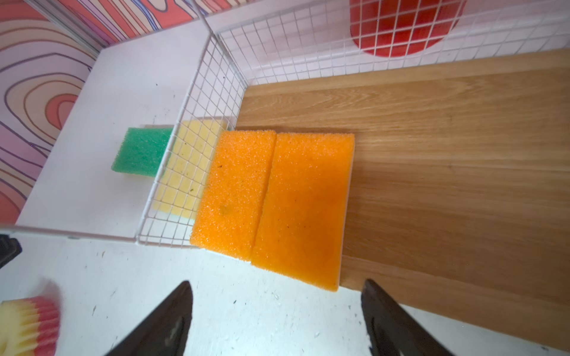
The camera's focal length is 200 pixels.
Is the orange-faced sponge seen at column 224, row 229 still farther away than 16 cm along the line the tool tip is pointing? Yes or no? No
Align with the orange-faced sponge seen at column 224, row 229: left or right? Left
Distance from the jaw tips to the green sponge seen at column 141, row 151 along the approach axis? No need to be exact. 21 cm
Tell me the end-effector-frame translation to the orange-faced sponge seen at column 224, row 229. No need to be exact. Left: 4 cm, then down: 4 cm, then forward: 8 cm
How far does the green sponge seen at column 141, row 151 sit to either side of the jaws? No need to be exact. Left: 18 cm
